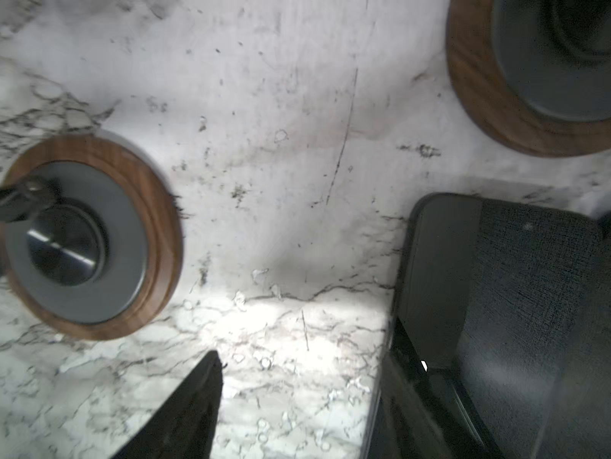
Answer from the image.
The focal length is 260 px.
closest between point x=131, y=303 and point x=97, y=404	Point x=131, y=303
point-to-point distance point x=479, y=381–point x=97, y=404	194 millimeters
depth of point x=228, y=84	110 millimeters
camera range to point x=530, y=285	109 millimeters
